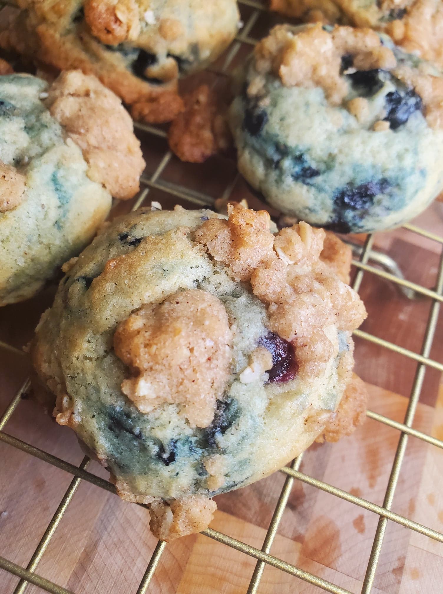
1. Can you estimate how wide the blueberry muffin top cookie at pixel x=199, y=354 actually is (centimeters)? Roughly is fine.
7
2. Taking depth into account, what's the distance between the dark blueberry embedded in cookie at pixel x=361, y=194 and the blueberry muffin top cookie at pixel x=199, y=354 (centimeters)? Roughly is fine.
7
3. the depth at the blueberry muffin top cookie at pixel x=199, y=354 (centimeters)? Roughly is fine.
16
